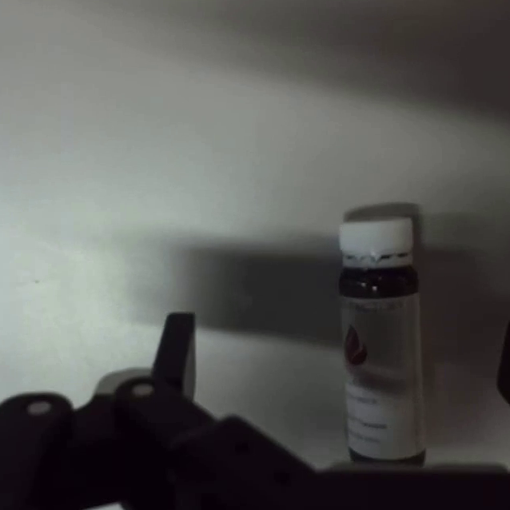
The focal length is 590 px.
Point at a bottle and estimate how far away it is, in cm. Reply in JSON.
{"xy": [376, 240], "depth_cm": 17.3}
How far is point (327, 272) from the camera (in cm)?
19.1
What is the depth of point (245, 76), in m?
0.182
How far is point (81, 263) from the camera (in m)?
0.193
